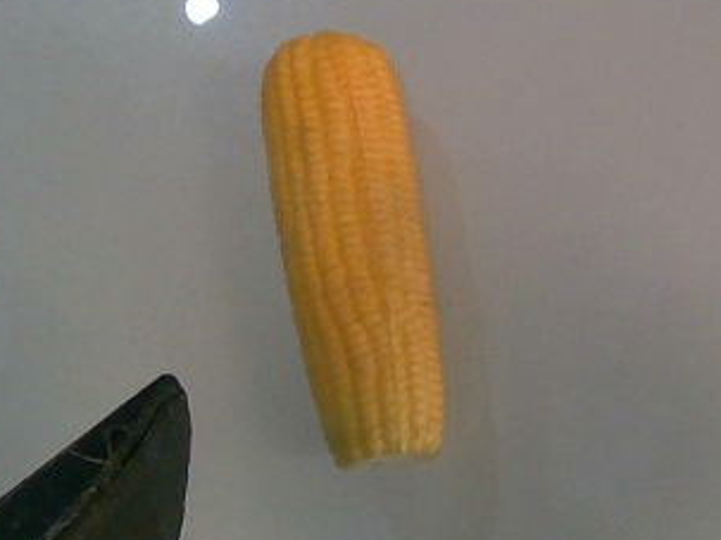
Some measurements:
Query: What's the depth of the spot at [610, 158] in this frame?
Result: It's 0.360m away.
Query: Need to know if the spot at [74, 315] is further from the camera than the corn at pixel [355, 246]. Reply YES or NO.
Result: YES
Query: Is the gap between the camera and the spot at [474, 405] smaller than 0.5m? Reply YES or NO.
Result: YES
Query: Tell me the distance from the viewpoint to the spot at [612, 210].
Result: Roughly 0.353m from the viewpoint.
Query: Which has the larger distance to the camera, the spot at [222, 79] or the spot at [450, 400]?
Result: It's the spot at [222, 79].
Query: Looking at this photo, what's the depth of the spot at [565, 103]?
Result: That's 0.371m.
